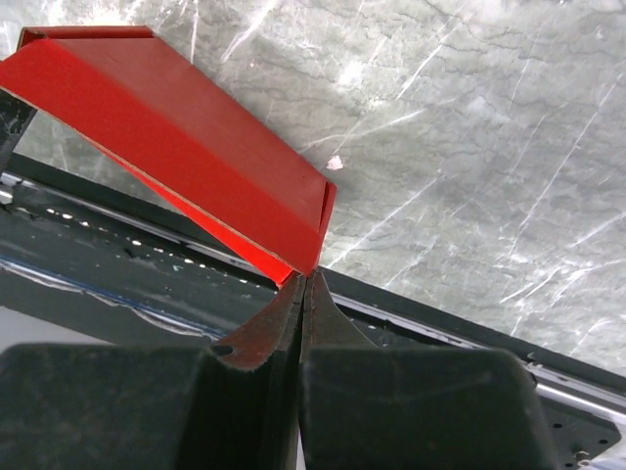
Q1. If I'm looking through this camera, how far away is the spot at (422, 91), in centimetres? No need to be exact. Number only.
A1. 20

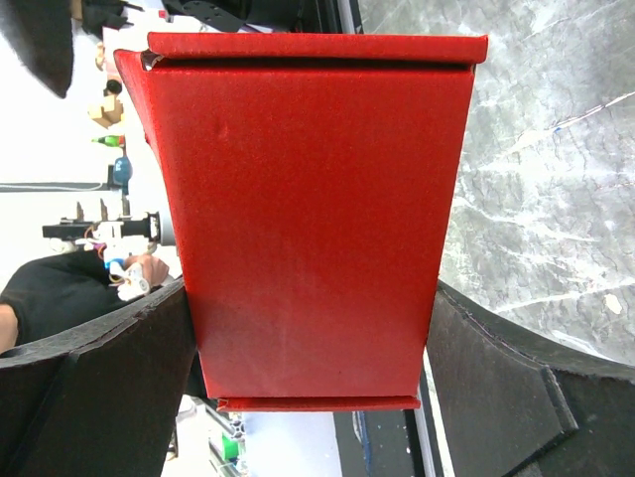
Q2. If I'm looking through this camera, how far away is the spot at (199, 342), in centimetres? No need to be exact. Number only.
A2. 13

